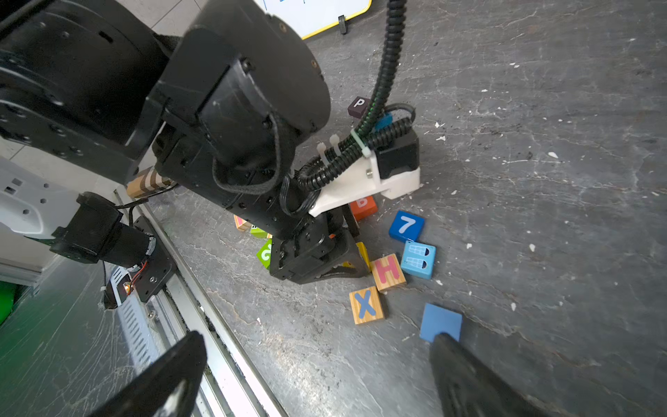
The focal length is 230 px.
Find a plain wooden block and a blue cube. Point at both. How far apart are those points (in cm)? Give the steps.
Plain wooden block: pixel (385, 267), depth ≈ 24.8 cm
Blue cube: pixel (418, 259), depth ≈ 23.5 cm
Difference across the image ≈ 3.1 cm
Depth difference = 24.8 - 23.5 = 1.3 cm
Total distance = sqrt(difference across the image^2 + depth difference^2) = sqrt(3.1^2 + 1.3^2) = 3.4 cm
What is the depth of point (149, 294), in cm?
37.7
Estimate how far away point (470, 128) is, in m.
0.300
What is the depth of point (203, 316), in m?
0.335
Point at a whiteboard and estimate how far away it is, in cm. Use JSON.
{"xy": [309, 16], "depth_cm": 53.5}
